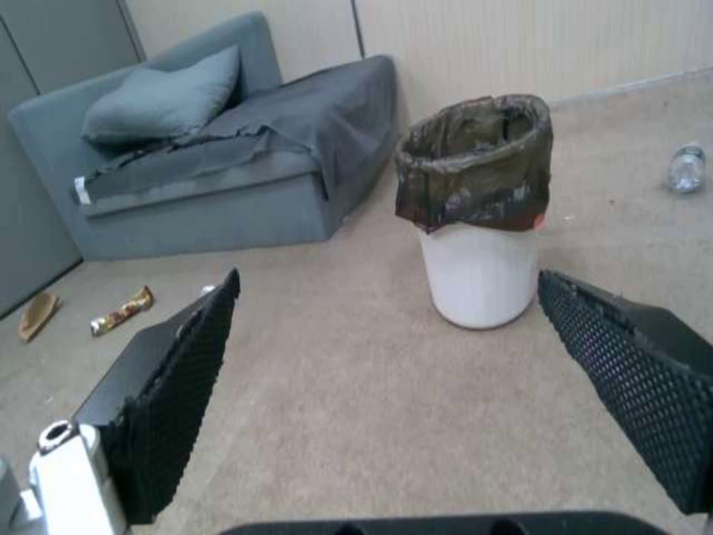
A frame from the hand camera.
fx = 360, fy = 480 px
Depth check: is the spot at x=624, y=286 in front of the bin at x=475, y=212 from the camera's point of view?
No.

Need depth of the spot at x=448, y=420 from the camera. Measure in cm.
57.3 centimetres.

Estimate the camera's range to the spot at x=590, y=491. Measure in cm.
44.4 centimetres.

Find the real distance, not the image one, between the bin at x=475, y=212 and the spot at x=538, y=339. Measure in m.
0.213 metres.

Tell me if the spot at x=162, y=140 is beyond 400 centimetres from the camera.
No.

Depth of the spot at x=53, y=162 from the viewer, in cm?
158.2 centimetres.

